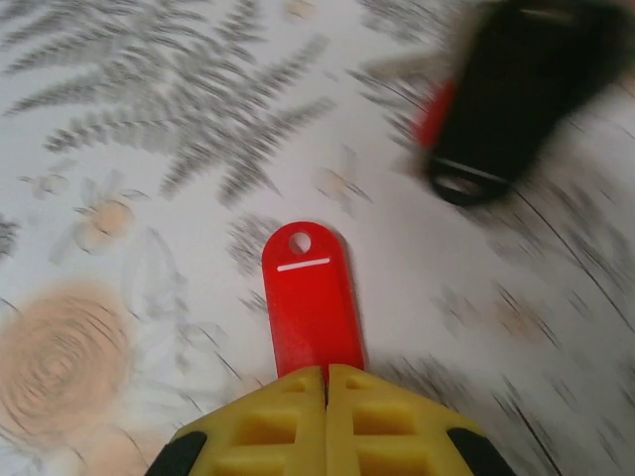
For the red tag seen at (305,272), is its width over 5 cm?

No

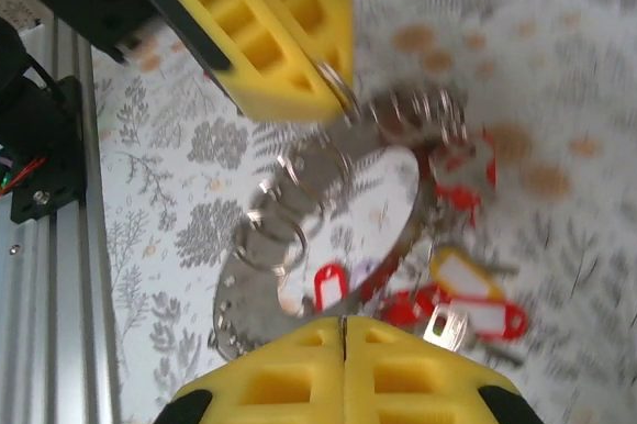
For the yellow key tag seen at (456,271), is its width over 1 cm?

Yes

